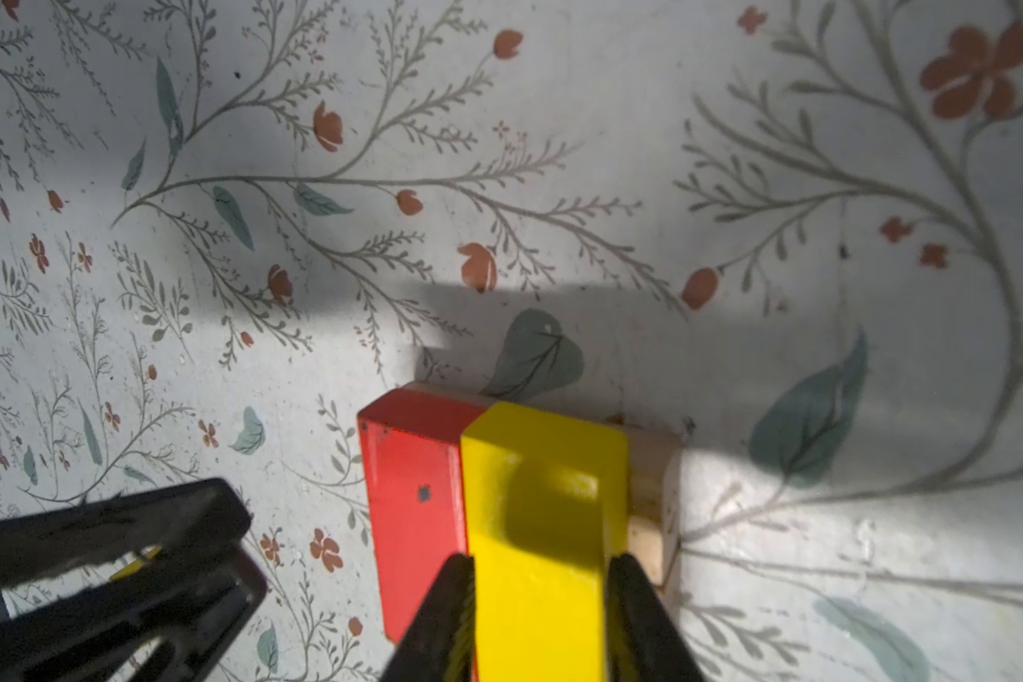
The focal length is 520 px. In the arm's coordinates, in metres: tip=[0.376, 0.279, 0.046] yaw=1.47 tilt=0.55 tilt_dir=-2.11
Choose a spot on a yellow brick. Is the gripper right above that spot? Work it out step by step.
Yellow brick: pixel (542, 524)
Where the gripper would land: (546, 567)
Offset right in the image ~ -0.001 m
Offset up in the image ~ 0.008 m
Image right, in the arm's axes = (cos(yaw), sin(yaw)) = (cos(1.47), sin(1.47)) = (0.101, 0.995)
Image up, in the arm's axes = (-sin(yaw), cos(yaw)) = (-0.995, 0.101)
Move = offset right * image right + offset up * image up = -0.001 * (0.101, 0.995) + 0.008 * (-0.995, 0.101) = (-0.008, 0.000) m
New position = tip + move = (0.376, 0.279) + (-0.008, 0.000) = (0.368, 0.279) m
Length of the move = sqrt((-0.008)**2 + 0.000**2) = 0.008 m
Lined up (within 0.02 m)? 0.008 < 0.02, so yes
